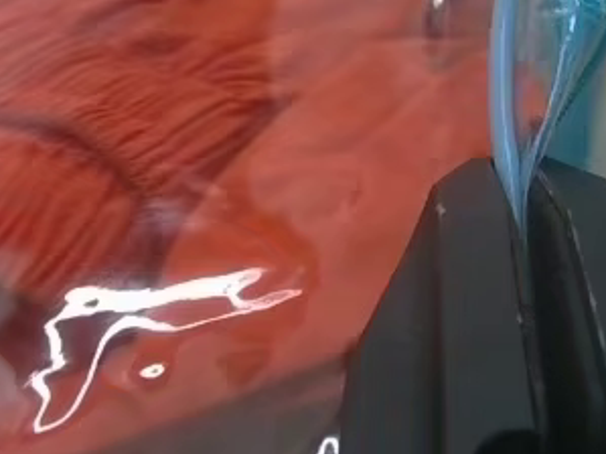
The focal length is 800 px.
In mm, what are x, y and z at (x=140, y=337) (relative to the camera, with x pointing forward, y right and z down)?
(116, -22, 15)

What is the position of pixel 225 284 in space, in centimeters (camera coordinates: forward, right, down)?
(11.7, -1.0, 0.8)

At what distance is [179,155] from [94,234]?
0.056 feet

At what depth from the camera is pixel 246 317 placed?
0.113 m

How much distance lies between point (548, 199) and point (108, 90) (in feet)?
0.272

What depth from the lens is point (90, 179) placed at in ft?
0.416

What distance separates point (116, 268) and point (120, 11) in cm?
5.1

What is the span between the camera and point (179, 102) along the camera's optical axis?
0.435 ft

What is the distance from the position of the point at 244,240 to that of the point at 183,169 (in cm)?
1.7

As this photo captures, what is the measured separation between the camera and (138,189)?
0.415 feet

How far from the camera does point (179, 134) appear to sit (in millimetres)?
129

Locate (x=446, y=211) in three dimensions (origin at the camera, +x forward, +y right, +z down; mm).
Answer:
(74, 13, -1)

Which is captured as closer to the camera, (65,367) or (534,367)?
(534,367)

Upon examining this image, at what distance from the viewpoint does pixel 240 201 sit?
12.4 centimetres

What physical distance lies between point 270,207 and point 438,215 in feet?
0.164

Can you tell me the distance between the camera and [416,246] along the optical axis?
0.243ft

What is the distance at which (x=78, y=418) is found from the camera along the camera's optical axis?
116 millimetres

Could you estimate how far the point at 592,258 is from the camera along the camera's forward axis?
0.220ft
